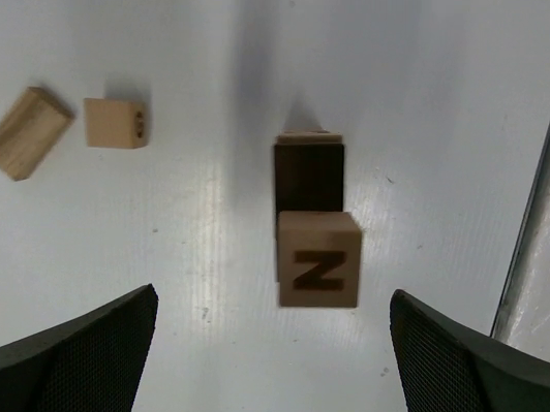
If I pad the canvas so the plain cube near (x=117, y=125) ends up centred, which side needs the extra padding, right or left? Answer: Left
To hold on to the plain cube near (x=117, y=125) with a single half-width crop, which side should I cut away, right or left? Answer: Right
